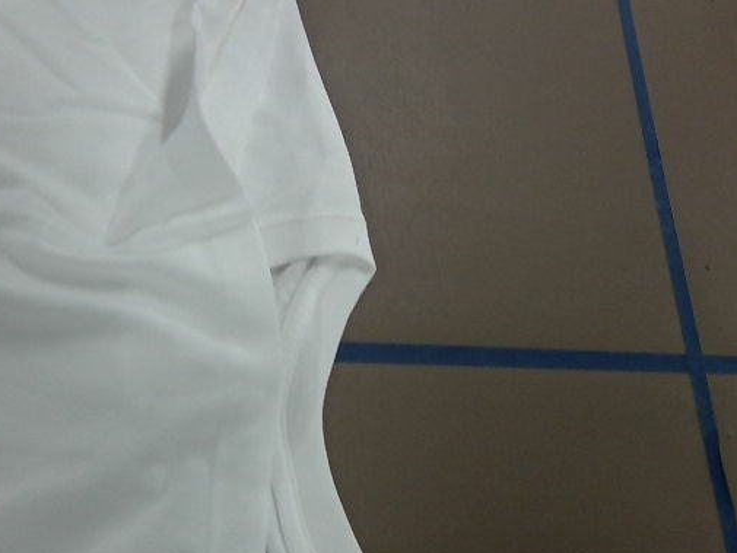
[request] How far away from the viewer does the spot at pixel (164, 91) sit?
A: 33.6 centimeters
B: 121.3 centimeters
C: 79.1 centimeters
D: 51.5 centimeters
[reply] A
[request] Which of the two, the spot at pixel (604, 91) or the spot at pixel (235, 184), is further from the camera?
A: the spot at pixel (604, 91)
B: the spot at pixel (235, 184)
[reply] A
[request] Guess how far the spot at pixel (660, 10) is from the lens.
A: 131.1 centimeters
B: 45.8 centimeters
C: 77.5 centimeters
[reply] B
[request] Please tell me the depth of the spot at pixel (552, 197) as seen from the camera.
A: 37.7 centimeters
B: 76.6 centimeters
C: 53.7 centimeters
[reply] A
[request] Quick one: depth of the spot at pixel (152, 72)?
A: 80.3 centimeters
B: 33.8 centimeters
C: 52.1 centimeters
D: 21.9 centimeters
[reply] B
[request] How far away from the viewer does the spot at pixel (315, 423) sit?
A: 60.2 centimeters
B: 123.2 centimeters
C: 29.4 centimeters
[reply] C
